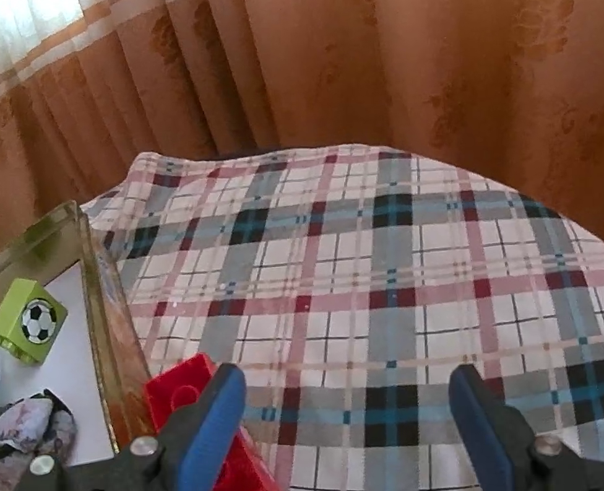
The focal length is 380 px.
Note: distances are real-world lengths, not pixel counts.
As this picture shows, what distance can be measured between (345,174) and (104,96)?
25.85 inches

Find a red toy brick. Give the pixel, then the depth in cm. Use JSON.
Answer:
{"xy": [240, 463], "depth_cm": 10.5}

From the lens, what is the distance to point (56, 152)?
0.955 metres

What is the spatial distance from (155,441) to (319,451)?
73mm

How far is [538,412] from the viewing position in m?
0.108

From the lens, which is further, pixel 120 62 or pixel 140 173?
pixel 120 62

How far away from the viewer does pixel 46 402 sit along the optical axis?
0.130 metres

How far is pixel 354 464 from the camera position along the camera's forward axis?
0.390ft

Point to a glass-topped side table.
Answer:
[398,314]

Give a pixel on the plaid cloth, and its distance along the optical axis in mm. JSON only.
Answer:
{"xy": [393, 285], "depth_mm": 165}

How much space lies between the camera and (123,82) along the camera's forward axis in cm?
57.9

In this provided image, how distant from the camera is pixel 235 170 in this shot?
25.7cm

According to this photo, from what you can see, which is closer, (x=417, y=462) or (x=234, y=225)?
(x=417, y=462)

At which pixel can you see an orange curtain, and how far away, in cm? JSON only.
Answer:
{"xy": [356, 35], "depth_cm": 37.1}

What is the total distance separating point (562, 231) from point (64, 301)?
0.290 metres

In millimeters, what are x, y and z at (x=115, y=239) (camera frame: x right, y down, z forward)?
(-131, -6, 243)

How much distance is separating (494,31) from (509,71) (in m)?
0.041

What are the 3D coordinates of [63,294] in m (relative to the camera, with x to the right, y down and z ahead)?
(-0.158, 0.028, 0.212)

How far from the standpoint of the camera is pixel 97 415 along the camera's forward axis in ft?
0.485

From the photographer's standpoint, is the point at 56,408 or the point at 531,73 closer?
the point at 56,408

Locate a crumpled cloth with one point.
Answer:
(24, 423)

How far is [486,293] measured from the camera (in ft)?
0.482
